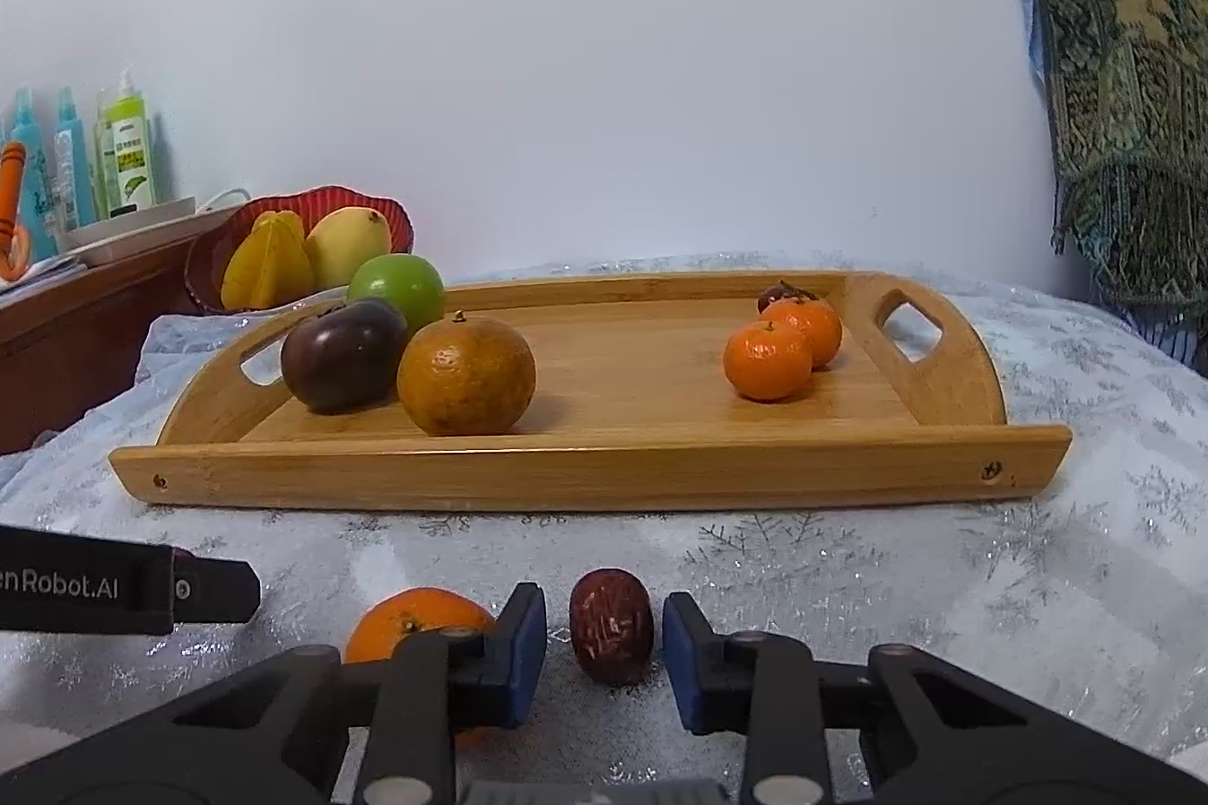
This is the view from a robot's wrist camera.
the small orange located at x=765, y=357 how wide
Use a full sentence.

In reality, the small orange located at x=765, y=357 is 1.5 inches wide.

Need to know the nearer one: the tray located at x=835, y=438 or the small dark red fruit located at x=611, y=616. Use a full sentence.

Weighing the tray located at x=835, y=438 against the small dark red fruit located at x=611, y=616 for camera distance, the nearer is the small dark red fruit.

